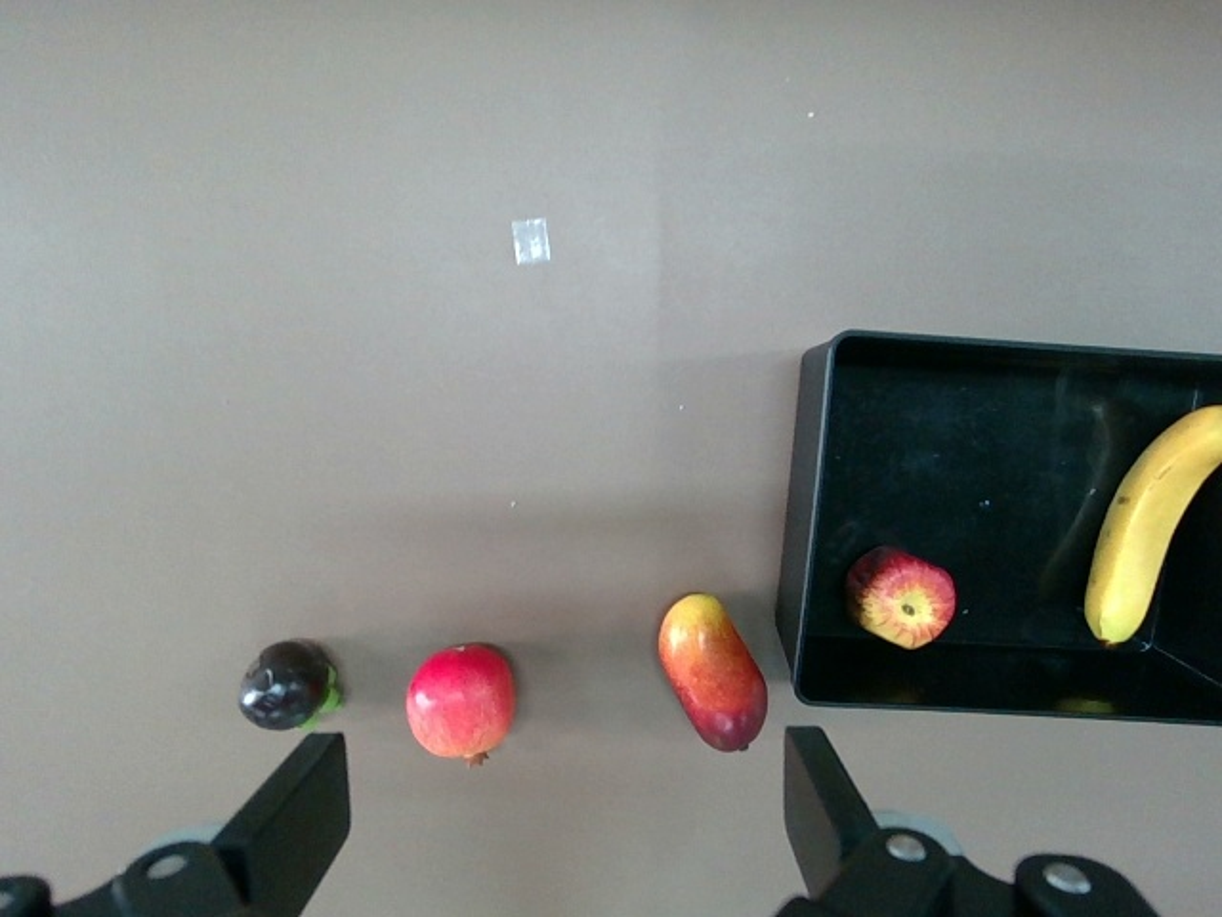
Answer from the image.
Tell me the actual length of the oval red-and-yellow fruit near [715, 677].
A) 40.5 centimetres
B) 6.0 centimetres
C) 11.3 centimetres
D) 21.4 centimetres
C
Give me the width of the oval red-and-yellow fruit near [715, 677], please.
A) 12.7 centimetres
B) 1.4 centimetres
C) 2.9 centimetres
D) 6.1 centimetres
D
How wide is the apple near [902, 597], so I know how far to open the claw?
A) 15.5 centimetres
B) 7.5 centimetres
B
